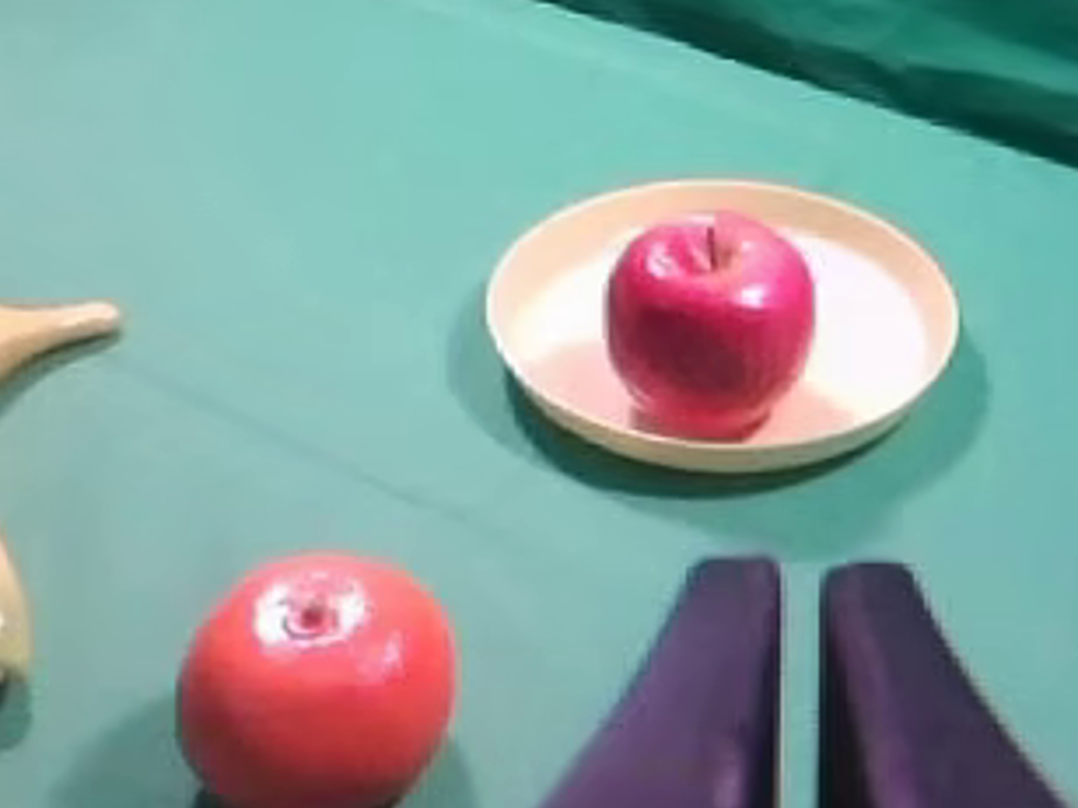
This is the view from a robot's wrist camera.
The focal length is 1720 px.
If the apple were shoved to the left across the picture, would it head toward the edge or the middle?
the middle
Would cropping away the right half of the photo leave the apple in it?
no
